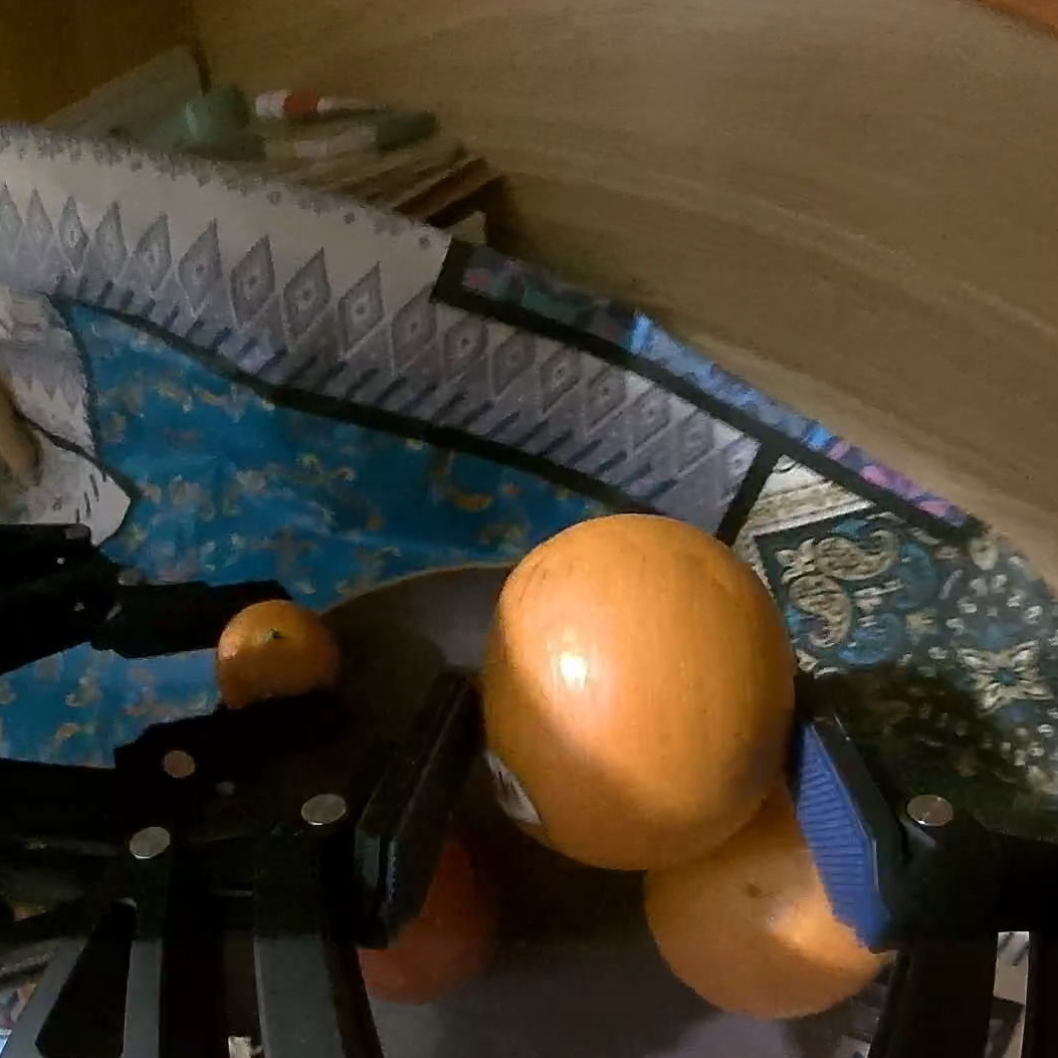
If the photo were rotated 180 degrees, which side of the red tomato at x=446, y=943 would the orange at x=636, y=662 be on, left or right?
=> left
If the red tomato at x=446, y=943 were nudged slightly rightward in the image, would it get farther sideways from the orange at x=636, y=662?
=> no
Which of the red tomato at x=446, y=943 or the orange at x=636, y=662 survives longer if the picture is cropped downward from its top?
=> the red tomato
